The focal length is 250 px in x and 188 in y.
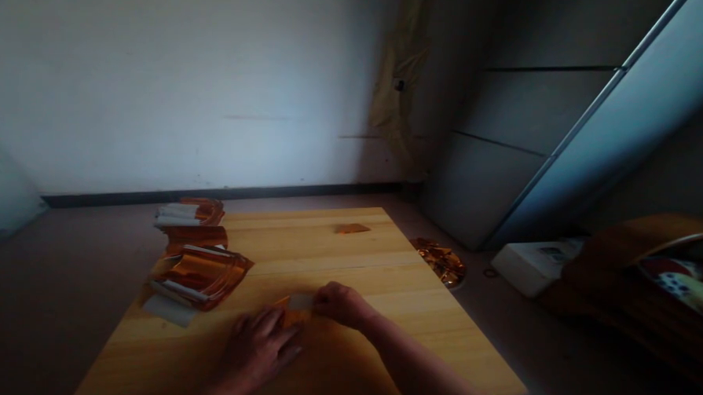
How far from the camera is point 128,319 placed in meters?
0.377

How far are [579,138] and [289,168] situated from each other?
4.652 feet

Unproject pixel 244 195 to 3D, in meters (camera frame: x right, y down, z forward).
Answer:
(-0.790, -0.022, 1.759)

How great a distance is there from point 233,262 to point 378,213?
0.460 metres

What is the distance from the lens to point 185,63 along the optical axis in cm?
123.6

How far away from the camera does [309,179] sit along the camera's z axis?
1788mm

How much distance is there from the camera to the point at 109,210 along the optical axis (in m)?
1.471

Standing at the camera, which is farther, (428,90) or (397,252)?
(428,90)

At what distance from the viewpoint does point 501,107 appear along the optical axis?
1321 mm

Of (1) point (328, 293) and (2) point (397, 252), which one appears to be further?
(2) point (397, 252)

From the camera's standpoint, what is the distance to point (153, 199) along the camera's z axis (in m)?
1.584

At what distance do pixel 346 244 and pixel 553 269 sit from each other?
998mm

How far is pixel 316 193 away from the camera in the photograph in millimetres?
1968

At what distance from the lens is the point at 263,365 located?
302mm

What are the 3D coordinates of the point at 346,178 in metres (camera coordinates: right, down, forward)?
(-0.049, -0.200, 1.979)

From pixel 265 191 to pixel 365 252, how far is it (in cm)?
138.0

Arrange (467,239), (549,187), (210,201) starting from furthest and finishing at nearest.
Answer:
(467,239), (549,187), (210,201)

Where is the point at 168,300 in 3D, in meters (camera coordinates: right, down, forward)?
(-0.329, 0.245, 0.400)

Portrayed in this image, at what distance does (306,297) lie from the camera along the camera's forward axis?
45.4 cm

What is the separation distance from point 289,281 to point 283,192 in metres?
1.446

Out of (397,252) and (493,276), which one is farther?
(493,276)

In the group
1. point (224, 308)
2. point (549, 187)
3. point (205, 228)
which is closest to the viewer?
point (224, 308)

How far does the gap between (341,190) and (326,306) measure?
159.9cm
